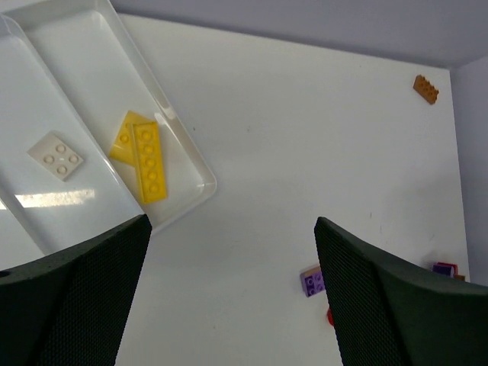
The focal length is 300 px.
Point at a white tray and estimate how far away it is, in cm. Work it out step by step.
Location: (84, 43)
Edge pixels: (84, 121), (152, 75)
Apparent size = √((152 - 84)² + (121 - 75)²) = 82 px
Actual size ≈ 9.6 cm
Distance = focal length × actual size / apparent size = 300 × 9.6 / 82 = 35.1 cm
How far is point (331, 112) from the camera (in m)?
0.504
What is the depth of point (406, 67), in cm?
59.4
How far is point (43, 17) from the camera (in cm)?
31.9
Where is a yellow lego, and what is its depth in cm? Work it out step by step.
Location: (148, 159)
Edge pixels: (143, 123), (154, 201)
Apparent size = √((154 - 143)² + (201 - 123)²) = 79 px
Actual size ≈ 9.2 cm
Distance = focal length × actual size / apparent size = 300 × 9.2 / 79 = 34.9 cm
